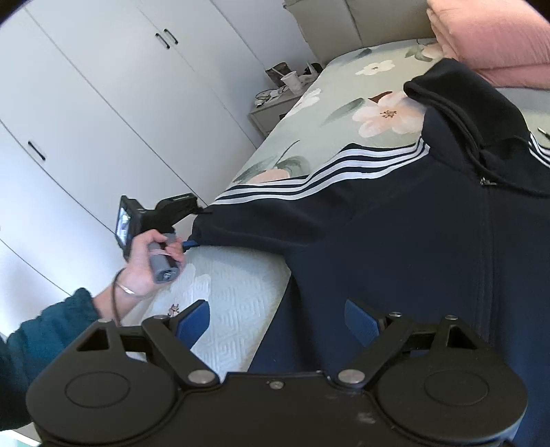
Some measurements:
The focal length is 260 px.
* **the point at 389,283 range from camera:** 258 mm
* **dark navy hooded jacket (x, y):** 395,241
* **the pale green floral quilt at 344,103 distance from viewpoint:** 604 mm
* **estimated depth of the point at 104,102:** 806 mm
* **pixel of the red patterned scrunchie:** not found
